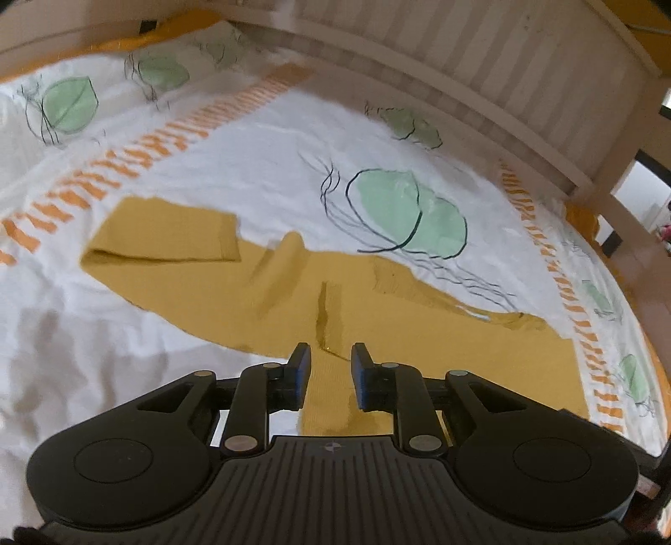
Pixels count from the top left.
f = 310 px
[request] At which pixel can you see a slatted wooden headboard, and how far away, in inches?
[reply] 482,63, 34.0 inches
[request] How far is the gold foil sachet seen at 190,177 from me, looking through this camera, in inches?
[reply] I don't see a gold foil sachet.
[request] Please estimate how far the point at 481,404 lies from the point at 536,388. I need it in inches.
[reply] 13.1 inches.
